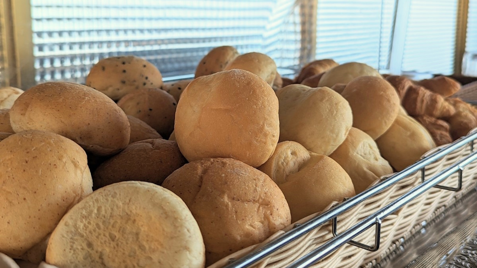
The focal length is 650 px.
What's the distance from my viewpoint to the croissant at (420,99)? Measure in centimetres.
~74.6 centimetres.
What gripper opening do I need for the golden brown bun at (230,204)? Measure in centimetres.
~8.7 centimetres.
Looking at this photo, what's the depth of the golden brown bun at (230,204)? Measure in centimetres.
~46.6 centimetres.
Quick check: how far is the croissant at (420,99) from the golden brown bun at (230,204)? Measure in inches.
~14.3 inches.
